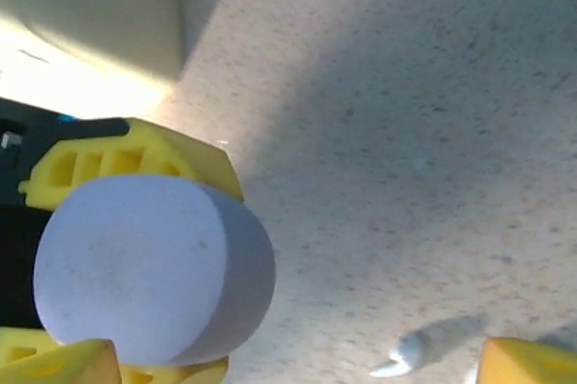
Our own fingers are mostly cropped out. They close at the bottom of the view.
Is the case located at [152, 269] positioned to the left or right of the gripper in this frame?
left
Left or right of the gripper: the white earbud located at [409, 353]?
right
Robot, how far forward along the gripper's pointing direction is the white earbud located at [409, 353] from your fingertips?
13.8 centimetres
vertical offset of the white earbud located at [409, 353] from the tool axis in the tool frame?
13.7 centimetres down
